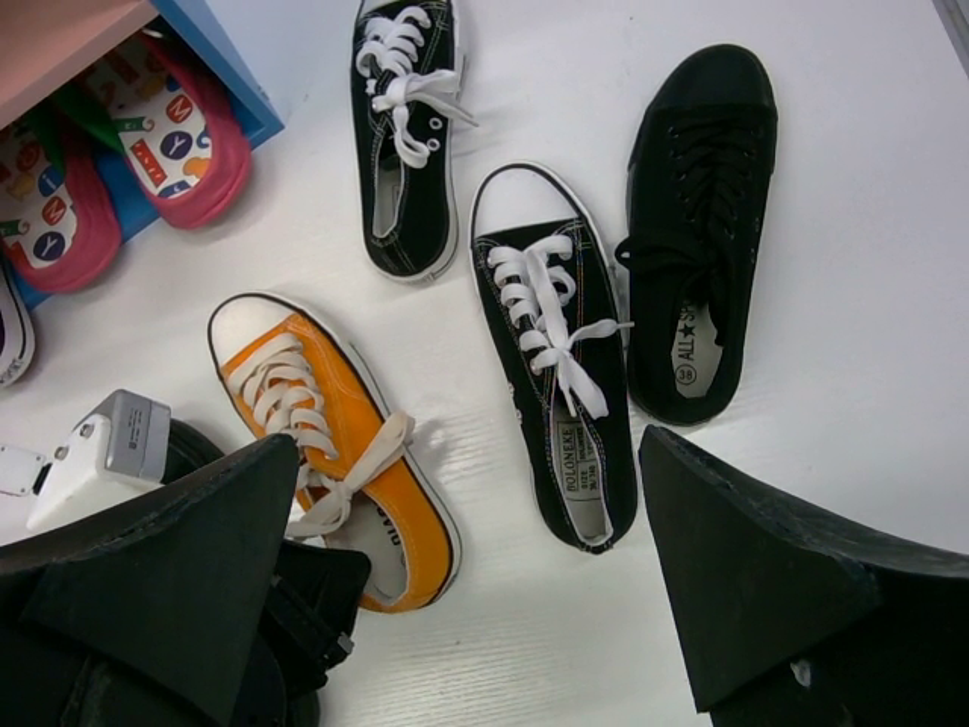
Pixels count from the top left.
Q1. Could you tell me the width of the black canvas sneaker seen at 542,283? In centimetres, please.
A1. 7.4 centimetres

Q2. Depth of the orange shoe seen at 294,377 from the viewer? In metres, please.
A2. 0.376 metres

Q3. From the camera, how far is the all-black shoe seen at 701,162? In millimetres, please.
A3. 357 millimetres

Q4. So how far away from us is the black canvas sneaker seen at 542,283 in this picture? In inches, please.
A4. 12.8 inches

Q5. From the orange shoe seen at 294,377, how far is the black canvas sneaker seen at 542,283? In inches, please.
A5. 6.6 inches

